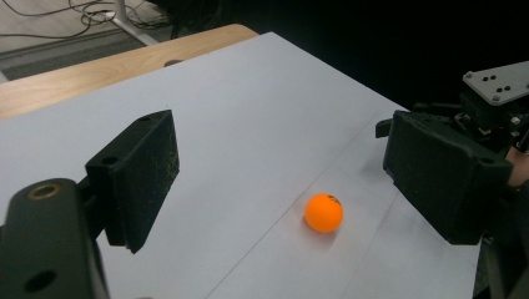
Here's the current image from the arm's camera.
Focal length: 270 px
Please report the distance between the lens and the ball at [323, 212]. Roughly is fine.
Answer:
Depth: 11 in.
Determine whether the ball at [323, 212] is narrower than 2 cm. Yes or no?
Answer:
no
